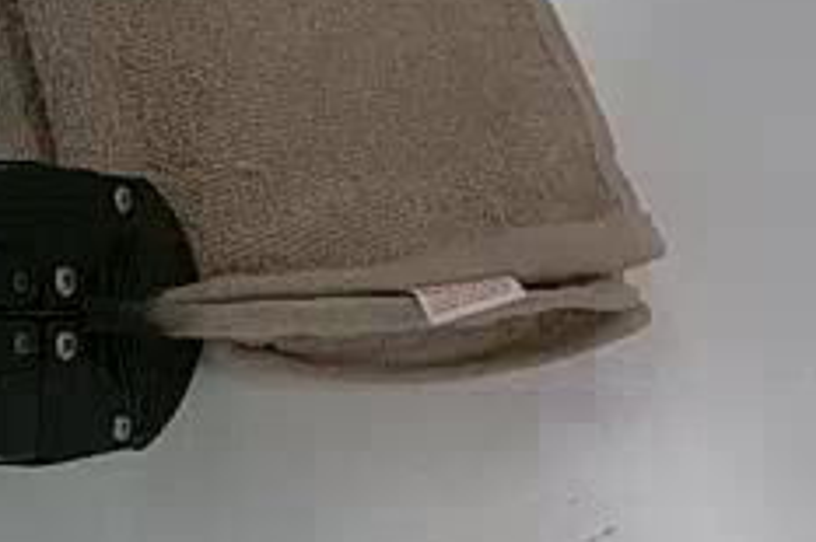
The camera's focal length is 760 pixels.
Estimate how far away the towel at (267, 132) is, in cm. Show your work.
True size ≈ 18.7 cm
Opposite edges: (1, 132), (607, 132)
Size in pixels = 607 - 1 = 606 px
Distance from the camera = focal length · true size / size in pixels = 760 · 18.7 / 606 = 23.5 cm
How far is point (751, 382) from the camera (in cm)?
27.4
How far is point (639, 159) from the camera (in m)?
0.286
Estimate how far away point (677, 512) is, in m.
0.247
